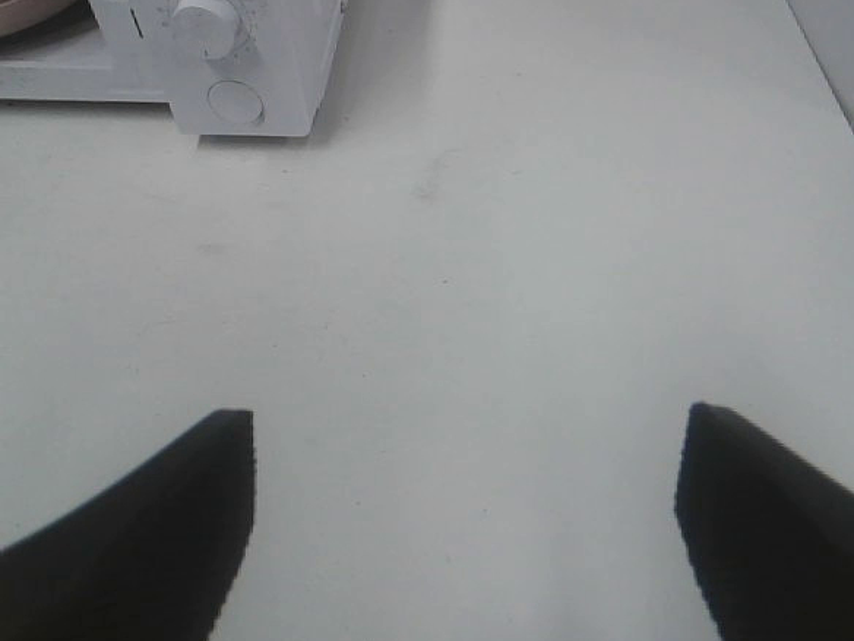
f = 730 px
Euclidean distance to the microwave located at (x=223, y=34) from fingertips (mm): 394
